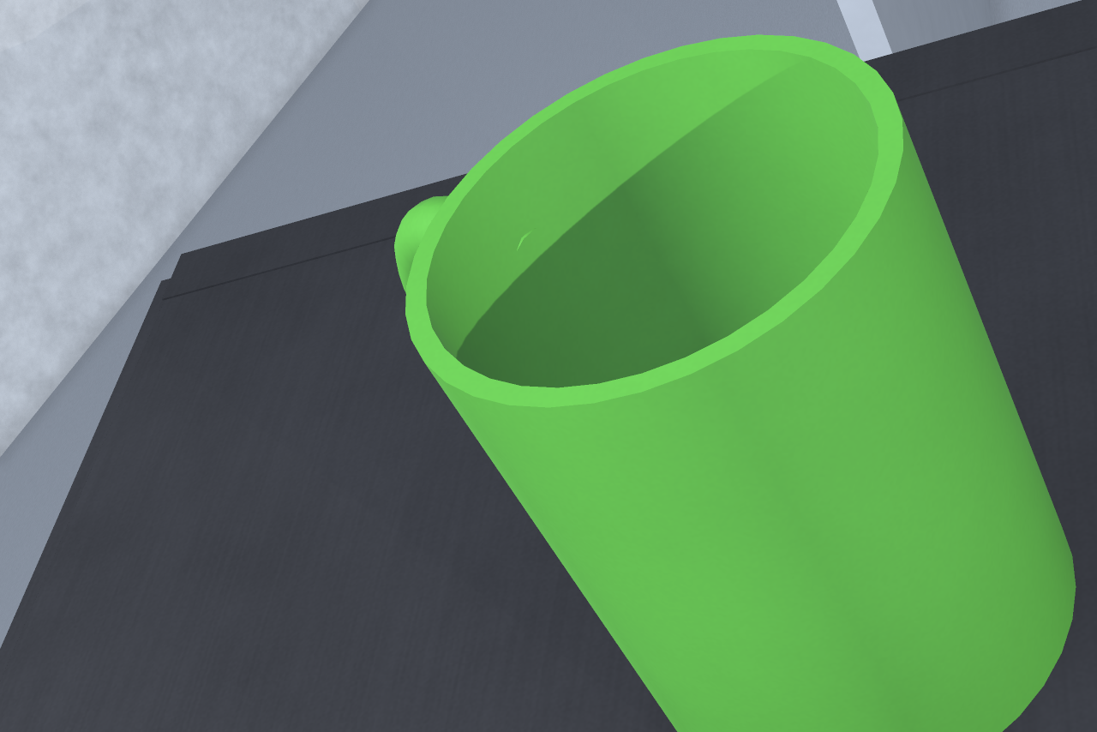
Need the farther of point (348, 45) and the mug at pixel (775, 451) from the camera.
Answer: point (348, 45)
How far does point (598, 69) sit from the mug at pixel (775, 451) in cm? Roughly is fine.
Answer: 320 cm
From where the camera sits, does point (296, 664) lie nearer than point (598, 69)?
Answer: yes
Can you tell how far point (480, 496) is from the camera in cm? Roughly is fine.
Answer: 32 cm
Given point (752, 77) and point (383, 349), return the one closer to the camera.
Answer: point (752, 77)
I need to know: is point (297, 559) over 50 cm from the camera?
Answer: no
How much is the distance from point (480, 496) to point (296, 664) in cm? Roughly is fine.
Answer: 5 cm
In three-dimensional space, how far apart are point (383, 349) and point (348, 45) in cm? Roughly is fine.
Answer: 361 cm
